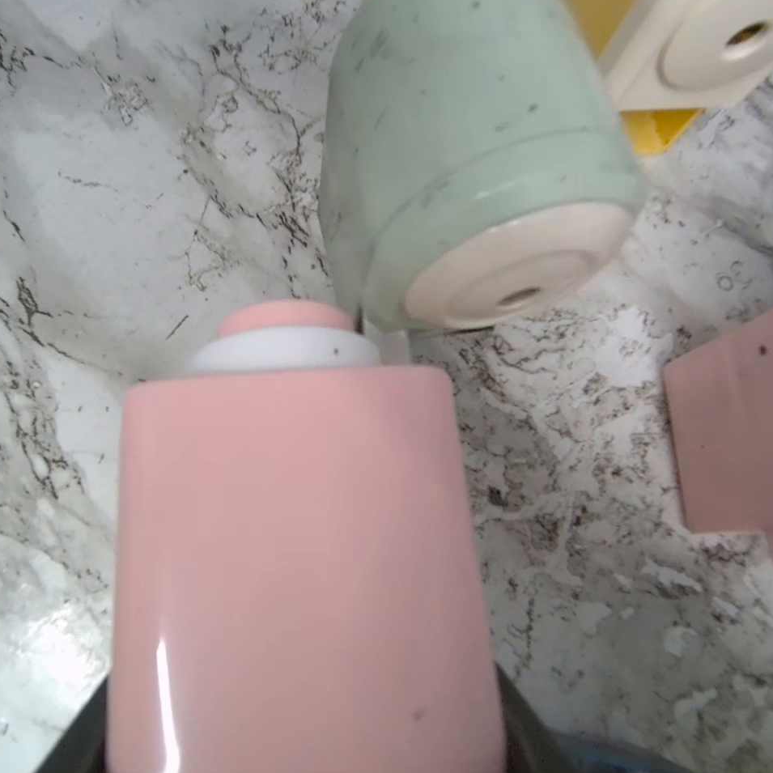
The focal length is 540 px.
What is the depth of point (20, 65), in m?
0.21
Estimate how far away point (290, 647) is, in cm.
6.9
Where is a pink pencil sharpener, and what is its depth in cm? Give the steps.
Location: (300, 588)
Opposite edges: (116, 592), (482, 592)
Span in the image = 482 - 116 = 366 px
Physical span ≈ 5.2 cm
Distance = focal length · physical span / span in the image = 540 · 5.2 / 366 = 7.7 cm
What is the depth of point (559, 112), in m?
0.10
